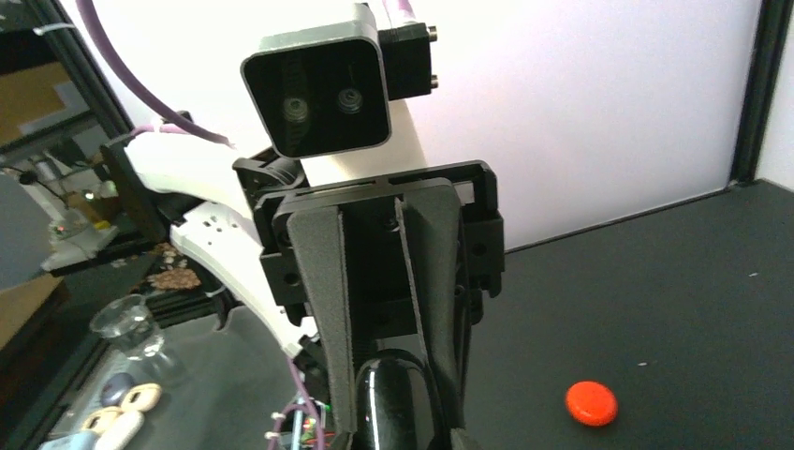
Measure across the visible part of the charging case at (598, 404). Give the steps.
Physical size ≈ 5.2 cm
Edge pixels: (565, 404), (617, 404)
Size in pixels = 617 - 565 = 52 px
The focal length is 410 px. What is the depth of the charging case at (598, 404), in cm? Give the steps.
Distance = focal length * physical size / size in pixels = 410 * 5.2 / 52 = 41.0 cm
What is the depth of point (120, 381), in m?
0.653
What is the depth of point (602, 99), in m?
0.675
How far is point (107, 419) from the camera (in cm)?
58.9
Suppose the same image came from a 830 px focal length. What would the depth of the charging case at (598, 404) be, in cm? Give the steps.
Distance = focal length * physical size / size in pixels = 830 * 5.2 / 52 = 83.0 cm
